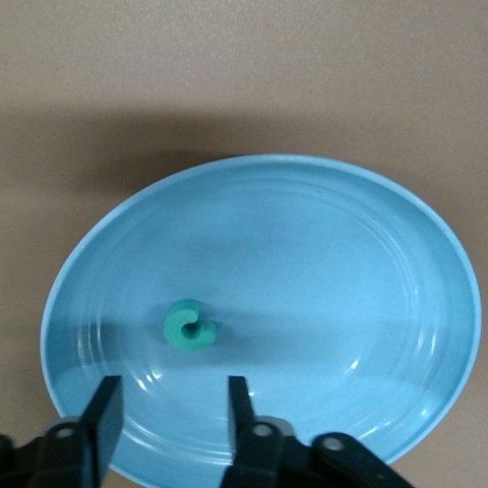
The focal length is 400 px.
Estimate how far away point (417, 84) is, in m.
0.153
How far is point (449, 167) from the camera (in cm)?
16.7
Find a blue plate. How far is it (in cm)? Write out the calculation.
Pixel: (336, 285)
Endpoints: (41, 347), (477, 287)
Apparent span = sqrt((477 - 41)^2 + (347 - 287)^2) = 440 px
Real span ≈ 18.6 cm
Distance = focal length * real span / apparent span = 400 * 18.6 / 440 = 16.9 cm
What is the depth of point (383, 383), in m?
0.207
